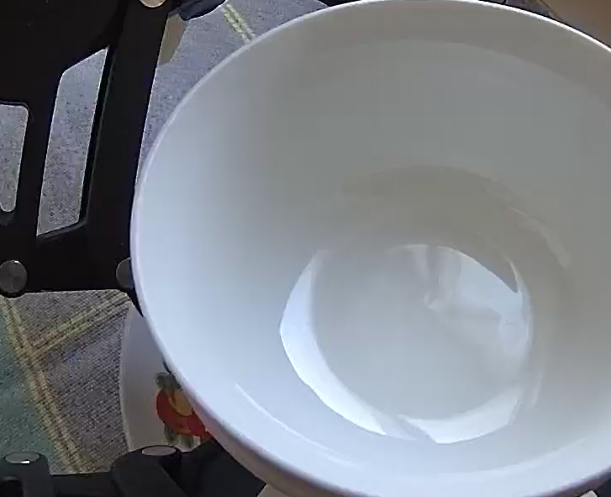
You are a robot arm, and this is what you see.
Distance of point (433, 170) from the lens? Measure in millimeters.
140 millimeters
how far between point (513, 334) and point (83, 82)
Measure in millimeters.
255 millimeters
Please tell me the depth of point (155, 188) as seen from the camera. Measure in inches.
4.1 inches
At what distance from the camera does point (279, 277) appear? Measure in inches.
5.3 inches
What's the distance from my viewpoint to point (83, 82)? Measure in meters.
0.297 meters
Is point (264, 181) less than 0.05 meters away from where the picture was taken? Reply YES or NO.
NO
